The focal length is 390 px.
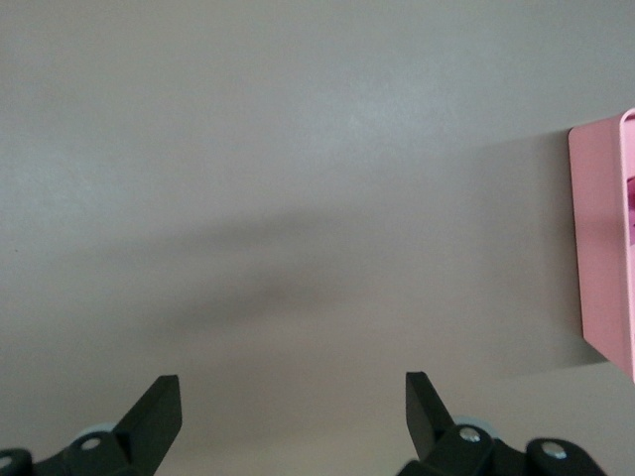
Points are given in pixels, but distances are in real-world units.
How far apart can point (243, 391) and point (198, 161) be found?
0.33 meters

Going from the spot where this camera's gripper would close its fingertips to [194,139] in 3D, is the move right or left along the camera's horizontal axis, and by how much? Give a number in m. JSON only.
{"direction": "left", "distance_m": 0.148}

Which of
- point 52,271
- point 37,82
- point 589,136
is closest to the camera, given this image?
point 589,136

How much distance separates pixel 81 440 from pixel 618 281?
1.710ft

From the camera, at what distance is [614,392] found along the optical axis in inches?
21.54

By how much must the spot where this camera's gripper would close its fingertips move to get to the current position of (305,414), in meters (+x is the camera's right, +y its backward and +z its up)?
(-0.011, -0.391, -0.194)

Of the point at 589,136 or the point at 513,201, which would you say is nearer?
the point at 589,136

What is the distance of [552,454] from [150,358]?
549 millimetres

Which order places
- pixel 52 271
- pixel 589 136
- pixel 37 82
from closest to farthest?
pixel 589 136
pixel 37 82
pixel 52 271

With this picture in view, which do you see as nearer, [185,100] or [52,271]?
[185,100]

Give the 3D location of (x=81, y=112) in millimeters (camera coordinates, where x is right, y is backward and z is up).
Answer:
(-302, -482, 161)

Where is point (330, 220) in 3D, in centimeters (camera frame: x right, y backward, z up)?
(1.4, -50.5, 2.5)

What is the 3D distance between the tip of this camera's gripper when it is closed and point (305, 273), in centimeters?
35.4

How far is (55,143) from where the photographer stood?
0.49 metres

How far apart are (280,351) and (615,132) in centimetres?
47.3

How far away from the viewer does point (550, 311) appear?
526 millimetres

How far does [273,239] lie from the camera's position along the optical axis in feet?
1.67

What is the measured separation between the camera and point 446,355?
0.54m

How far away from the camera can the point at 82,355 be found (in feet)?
1.77

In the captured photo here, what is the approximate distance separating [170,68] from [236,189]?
168 mm

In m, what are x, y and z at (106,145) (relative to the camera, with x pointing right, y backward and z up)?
(-0.274, -0.489, 0.121)

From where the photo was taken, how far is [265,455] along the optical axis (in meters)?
0.57

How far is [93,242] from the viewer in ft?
1.68

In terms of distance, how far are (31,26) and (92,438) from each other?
55.8cm

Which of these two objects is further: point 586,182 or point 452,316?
point 452,316

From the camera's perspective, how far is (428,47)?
0.47 metres

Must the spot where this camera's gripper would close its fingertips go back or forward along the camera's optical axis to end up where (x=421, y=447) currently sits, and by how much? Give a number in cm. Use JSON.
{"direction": "back", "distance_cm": 3.6}
